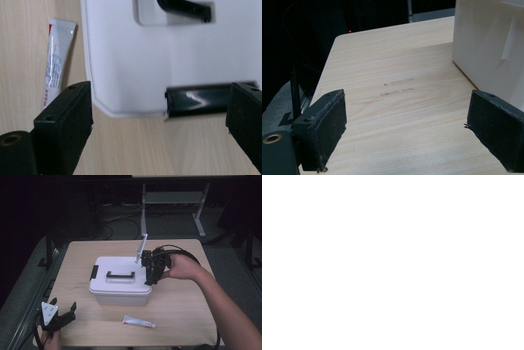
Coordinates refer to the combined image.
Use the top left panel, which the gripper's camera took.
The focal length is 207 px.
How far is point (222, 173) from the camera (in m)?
0.308
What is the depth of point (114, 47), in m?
0.143
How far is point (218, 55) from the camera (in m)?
0.152
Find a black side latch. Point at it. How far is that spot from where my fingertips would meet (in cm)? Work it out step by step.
Where the fingertips would meet: at (155, 90), depth ~ 11.2 cm
Black side latch: at (203, 99), depth ~ 15.1 cm
Forward = object depth - fingertip depth = 15.1 - 11.2 = 3.9 cm
Right of the fingertips ~ 3.8 cm
Down from the fingertips ~ 0.8 cm
Distance = sqrt(forward**2 + right**2 + down**2) = sqrt(3.9**2 + 3.8**2 + 0.8**2) = 5.5 cm
